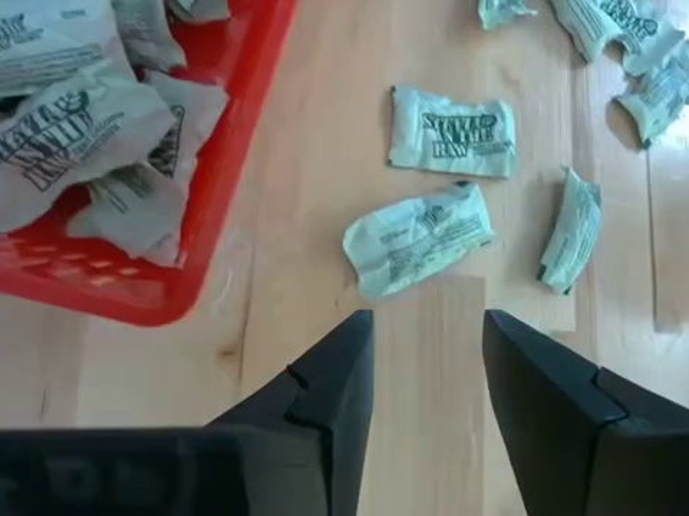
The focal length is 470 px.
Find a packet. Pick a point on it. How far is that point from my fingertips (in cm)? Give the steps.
Where the fingertips would meet: at (440, 335), depth ~ 10.9 cm
Packet: at (418, 235), depth ~ 16.5 cm
Forward = object depth - fingertip depth = 16.5 - 10.9 = 5.6 cm
Right of the fingertips ~ -0.2 cm
Down from the fingertips ~ -2.5 cm
Total distance = sqrt(forward**2 + right**2 + down**2) = sqrt(5.6**2 + (-0.2)**2 + (-2.5)**2) = 6.1 cm
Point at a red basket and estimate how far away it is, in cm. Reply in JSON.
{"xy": [121, 298], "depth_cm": 9.1}
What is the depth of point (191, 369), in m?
0.145
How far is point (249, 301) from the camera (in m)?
0.153
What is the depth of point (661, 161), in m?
0.224
